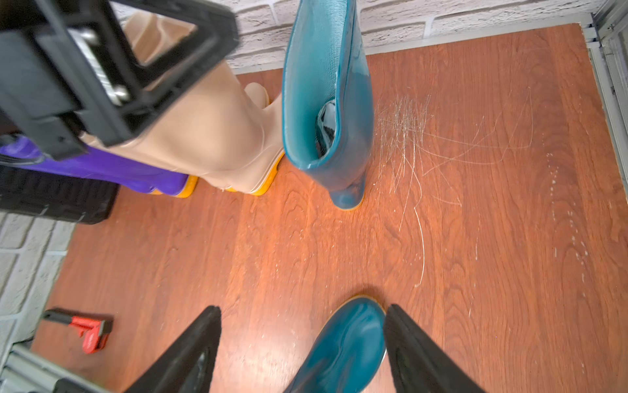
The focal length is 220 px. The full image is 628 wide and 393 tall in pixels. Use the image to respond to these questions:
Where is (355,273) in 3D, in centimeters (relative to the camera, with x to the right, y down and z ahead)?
(8.7, 12.5, 36.6)

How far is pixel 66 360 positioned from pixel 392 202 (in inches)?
30.19

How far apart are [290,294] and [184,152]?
10.73 inches

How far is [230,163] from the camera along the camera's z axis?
0.351 meters

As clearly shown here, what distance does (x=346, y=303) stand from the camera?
1.120ft

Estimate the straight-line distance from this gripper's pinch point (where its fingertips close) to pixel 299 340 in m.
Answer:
0.323

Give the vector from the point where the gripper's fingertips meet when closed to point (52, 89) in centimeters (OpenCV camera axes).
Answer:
(-11.8, -9.6, 0.7)

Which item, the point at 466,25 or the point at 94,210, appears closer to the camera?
the point at 466,25

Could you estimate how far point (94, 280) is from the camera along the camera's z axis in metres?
0.529

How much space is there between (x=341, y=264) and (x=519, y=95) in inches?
15.58

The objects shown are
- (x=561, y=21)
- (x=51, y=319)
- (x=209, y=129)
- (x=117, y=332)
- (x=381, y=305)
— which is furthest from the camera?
(x=51, y=319)

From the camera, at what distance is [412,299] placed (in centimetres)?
33.4

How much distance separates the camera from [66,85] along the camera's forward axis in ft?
0.346

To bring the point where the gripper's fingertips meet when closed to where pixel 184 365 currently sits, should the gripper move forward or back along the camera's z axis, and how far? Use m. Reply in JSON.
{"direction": "back", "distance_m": 0.030}

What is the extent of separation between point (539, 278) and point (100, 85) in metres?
0.488

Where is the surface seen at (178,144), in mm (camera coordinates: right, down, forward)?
(-151, -54, 268)

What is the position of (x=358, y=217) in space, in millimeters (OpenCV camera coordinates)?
(98, 40, 388)

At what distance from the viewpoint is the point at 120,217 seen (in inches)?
22.03

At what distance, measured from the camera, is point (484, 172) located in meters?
0.349

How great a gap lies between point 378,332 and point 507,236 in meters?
0.228

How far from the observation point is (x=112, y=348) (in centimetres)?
46.3

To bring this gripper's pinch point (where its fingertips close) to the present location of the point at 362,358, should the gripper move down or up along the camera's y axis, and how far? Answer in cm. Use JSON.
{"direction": "down", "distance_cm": 16.7}

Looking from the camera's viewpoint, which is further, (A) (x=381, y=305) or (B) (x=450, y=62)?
(B) (x=450, y=62)

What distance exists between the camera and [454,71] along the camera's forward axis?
1.339ft

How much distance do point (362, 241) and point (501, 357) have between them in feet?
0.723

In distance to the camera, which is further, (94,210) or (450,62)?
(94,210)

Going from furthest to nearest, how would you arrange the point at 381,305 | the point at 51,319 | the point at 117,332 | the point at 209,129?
1. the point at 51,319
2. the point at 117,332
3. the point at 381,305
4. the point at 209,129
